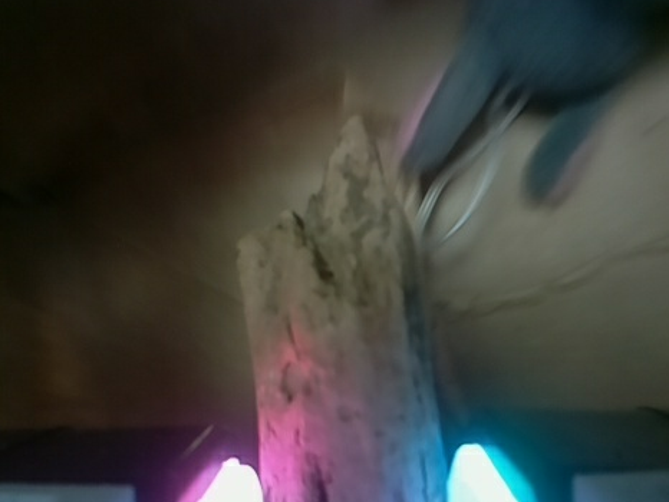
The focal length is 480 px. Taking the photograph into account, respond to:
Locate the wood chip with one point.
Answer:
[335,340]

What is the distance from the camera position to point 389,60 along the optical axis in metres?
0.123

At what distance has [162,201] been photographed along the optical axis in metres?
0.138

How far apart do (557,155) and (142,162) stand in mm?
113

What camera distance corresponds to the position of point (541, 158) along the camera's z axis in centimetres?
11.7

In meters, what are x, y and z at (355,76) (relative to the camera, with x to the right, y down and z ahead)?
(0.005, -0.045, 0.125)

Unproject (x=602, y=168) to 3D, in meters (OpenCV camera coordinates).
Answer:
(0.065, -0.020, 0.115)

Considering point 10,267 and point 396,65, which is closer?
point 396,65

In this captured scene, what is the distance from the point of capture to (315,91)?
12.8 cm

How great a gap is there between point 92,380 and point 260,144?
90 mm

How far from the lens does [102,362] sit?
0.467ft

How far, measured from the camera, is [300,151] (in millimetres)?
130

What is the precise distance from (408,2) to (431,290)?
72 millimetres

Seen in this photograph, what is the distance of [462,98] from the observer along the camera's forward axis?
116 millimetres

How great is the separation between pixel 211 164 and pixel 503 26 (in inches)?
3.21

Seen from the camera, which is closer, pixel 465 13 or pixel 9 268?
pixel 465 13

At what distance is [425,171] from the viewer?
4.81 inches

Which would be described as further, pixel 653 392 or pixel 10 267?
pixel 10 267
